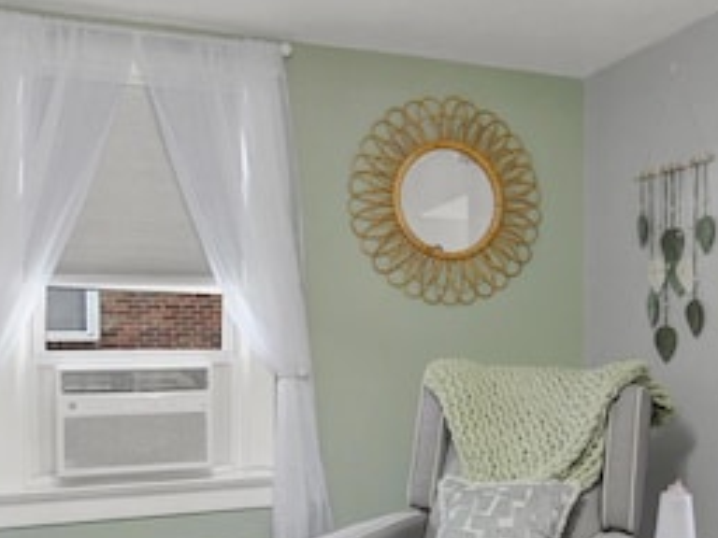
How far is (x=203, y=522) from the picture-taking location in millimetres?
3267

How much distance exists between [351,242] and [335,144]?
1.26 ft

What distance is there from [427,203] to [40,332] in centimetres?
152

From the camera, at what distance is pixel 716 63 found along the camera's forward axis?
2955mm

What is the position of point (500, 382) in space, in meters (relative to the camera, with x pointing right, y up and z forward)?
(0.50, -0.40, 3.02)

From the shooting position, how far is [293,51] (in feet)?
11.4

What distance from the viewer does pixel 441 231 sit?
142 inches

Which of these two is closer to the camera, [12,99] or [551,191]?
[12,99]

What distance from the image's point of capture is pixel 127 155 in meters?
3.33

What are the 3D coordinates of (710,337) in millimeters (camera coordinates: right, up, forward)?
(1212, -236, 2894)

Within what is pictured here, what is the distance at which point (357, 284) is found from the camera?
11.5 ft

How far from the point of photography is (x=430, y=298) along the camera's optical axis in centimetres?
358

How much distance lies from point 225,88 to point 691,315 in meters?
1.87

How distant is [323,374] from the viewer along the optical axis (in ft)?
11.3

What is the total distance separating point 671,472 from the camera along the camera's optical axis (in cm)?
307

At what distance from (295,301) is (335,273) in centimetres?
22

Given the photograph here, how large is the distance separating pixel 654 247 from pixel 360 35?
136cm

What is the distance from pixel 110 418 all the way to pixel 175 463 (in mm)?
279

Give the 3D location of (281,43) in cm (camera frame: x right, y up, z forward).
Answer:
(-27, 84, 346)
